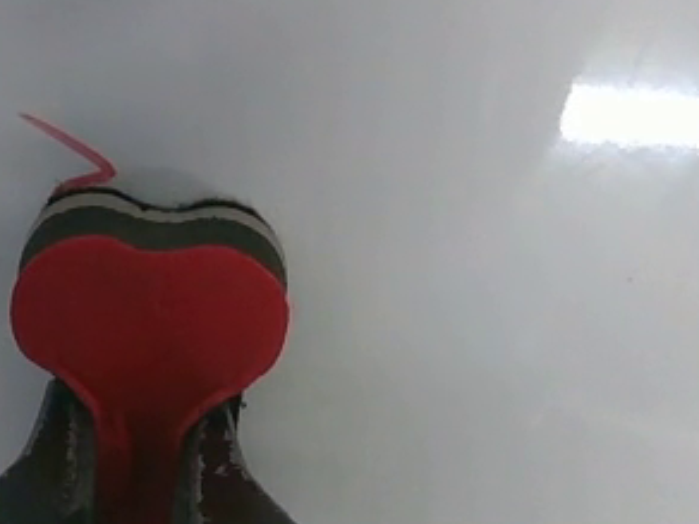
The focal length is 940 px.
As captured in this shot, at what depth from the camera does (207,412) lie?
122 mm

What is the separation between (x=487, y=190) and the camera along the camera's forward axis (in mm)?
145

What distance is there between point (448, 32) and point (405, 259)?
1.32 inches

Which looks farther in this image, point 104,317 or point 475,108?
point 475,108

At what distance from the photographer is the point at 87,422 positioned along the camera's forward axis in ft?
0.372

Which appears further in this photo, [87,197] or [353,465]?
[353,465]

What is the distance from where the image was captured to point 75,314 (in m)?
0.115

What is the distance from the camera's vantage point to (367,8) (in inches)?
5.27

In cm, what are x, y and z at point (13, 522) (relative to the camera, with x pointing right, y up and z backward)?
(-3.1, -2.4, -8.3)

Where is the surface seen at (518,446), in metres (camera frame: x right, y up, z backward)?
(0.027, -0.031, -0.160)

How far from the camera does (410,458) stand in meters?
0.155

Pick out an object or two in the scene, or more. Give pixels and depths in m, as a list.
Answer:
- red stroke (82, 149): 0.138 m
- eraser (152, 307): 0.117 m

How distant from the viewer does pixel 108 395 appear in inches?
4.65

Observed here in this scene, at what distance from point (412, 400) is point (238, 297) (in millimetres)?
45

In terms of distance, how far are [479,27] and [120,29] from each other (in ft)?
0.172

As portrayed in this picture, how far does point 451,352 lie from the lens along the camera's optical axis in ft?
0.496

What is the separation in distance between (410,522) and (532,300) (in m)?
0.042

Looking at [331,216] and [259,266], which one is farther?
[331,216]
